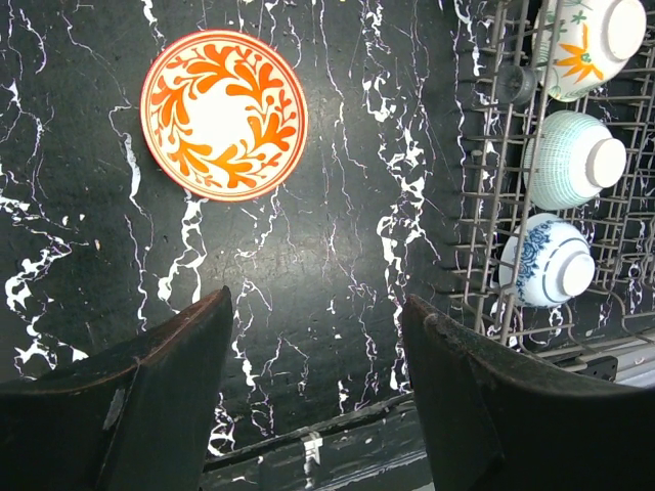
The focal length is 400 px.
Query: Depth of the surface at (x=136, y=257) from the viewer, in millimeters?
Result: 329 mm
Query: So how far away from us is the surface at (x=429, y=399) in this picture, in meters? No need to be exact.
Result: 0.11 m
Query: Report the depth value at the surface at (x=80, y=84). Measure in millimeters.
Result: 289 mm
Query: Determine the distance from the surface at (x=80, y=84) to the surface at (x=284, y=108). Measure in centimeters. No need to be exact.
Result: 15 cm
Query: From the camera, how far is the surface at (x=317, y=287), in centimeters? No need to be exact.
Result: 40 cm
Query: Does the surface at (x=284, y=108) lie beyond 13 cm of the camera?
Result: yes
